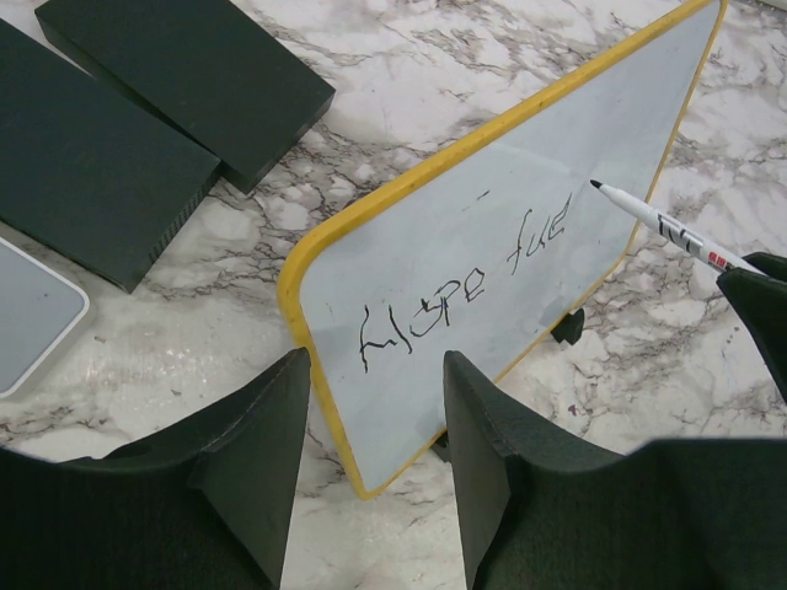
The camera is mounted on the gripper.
Q: how far is the marker at 717,257 away from the gripper tips
Round it.
A: 18 centimeters
Q: Can you tell how far the whiteboard at 471,252 is from the camera? Round it.
A: 21 centimeters
Q: Is the robot's tool lined up with the whiteboard at 471,252, allowing 2 centimeters of error? (Y/N)
A: N
